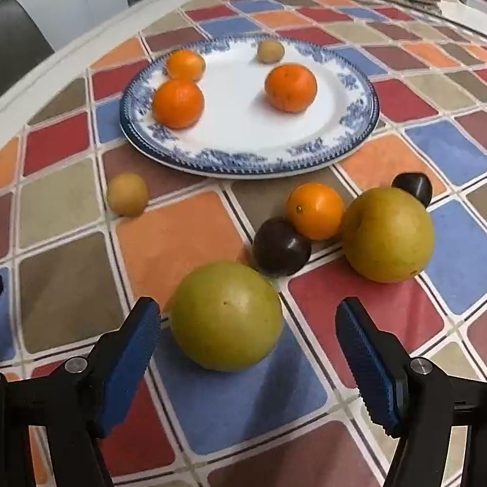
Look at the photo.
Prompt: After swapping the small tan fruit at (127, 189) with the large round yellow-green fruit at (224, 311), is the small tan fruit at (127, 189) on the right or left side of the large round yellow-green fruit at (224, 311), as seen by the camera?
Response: right

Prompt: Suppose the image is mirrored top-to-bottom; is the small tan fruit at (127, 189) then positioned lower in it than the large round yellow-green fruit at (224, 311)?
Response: yes

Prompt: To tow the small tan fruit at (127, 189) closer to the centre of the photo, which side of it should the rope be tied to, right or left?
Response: right

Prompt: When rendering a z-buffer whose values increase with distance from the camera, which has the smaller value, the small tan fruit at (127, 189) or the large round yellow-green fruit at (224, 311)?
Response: the large round yellow-green fruit

